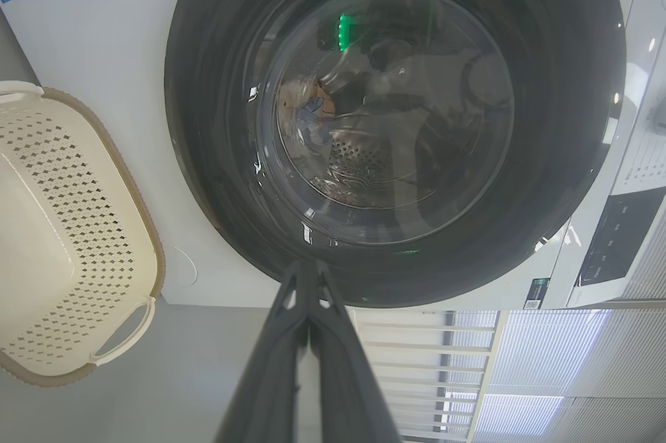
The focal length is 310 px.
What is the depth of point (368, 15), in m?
0.311
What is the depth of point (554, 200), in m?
0.330
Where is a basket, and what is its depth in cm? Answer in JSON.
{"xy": [42, 265], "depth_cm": 40.3}
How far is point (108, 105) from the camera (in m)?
0.391
